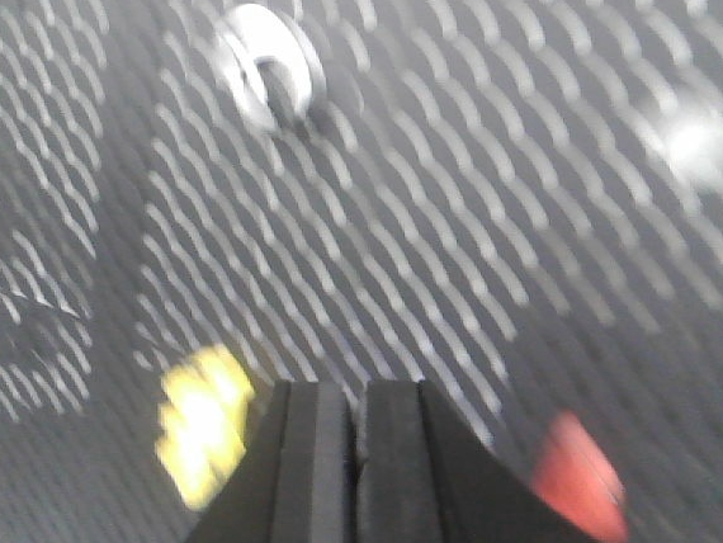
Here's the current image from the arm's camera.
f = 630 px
depth gap the spot at (161, 458) vs the spot at (282, 93) (meters) = 0.081
the spot at (595, 159) distance from the spot at (188, 187) (meters) = 0.178
nearer the camera, the spot at (473, 440) or the spot at (595, 159) = spot at (473, 440)
the spot at (164, 322) camera depth (meters) = 0.317
Euclidean the spot at (164, 322)–the spot at (282, 93) (meters) = 0.134
